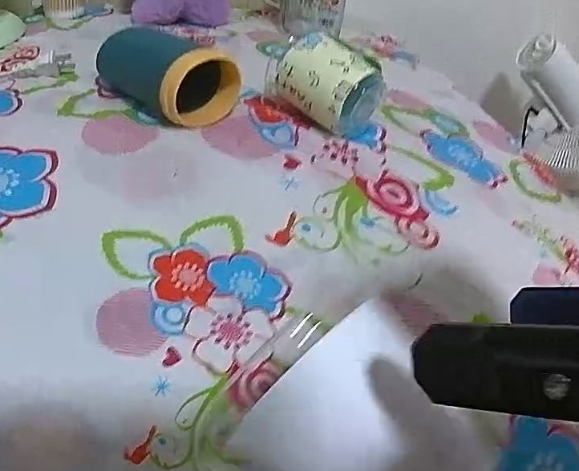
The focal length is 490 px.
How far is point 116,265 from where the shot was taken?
9.22 inches

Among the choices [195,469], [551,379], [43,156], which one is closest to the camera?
[551,379]

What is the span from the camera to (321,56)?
1.184 feet

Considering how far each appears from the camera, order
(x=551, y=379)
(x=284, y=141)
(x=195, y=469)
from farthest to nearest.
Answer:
(x=284, y=141) → (x=195, y=469) → (x=551, y=379)

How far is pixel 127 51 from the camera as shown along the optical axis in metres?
0.350

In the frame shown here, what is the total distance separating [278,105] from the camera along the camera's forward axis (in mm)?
411

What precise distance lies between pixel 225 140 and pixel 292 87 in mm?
73

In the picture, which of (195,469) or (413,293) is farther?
(413,293)

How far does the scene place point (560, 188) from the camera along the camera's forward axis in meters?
0.446

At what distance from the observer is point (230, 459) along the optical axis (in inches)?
6.74

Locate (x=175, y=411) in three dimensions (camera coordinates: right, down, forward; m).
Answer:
(-0.044, 0.069, 0.182)

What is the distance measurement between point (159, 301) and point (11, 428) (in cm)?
9.0

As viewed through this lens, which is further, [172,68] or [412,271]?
[172,68]

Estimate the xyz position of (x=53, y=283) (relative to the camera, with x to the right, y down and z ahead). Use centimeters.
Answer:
(-11.3, 2.1, 21.7)

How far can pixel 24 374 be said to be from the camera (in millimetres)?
176

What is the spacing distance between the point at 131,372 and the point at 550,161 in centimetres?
84.6

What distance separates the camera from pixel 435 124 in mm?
464

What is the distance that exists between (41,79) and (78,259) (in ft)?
0.829

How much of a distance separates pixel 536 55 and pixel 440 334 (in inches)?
31.75

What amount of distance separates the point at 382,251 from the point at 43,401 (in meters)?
0.201

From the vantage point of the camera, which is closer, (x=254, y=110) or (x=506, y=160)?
(x=254, y=110)

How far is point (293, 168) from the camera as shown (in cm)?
33.6

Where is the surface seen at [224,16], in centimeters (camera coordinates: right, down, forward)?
(-6.5, -27.7, 57.7)
